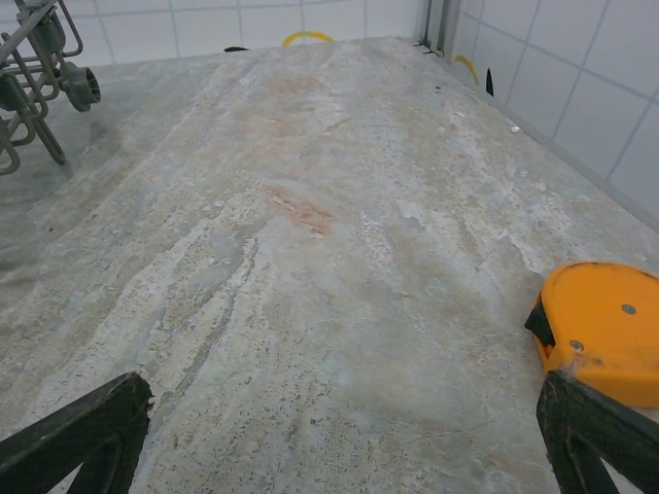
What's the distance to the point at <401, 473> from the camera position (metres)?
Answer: 0.131 metres
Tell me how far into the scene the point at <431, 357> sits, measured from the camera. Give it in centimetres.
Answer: 16.2 centimetres
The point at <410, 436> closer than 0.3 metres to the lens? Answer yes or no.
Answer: Yes
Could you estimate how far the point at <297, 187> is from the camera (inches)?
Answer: 9.8 inches
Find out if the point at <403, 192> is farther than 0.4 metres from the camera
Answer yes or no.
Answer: No
